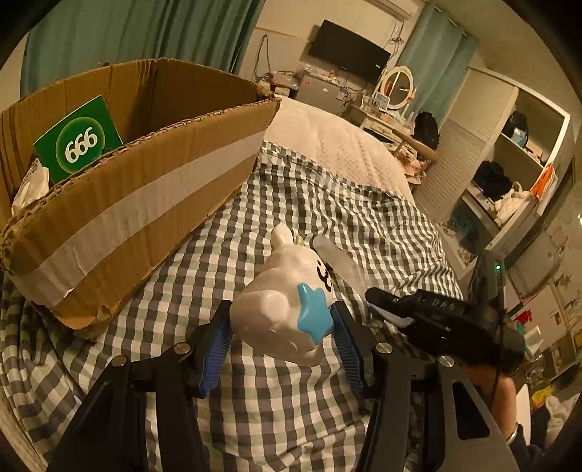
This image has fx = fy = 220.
Range to the open cardboard box @ (138, 203)? No need to be exact.
Answer: 4 inches
How much distance separates the camera from pixel (241, 325)? No need to be exact.
Answer: 4 inches
I'd like to know which is nearer the camera: the white rabbit figurine @ (287, 309) or pixel (402, 154).
Answer: the white rabbit figurine @ (287, 309)
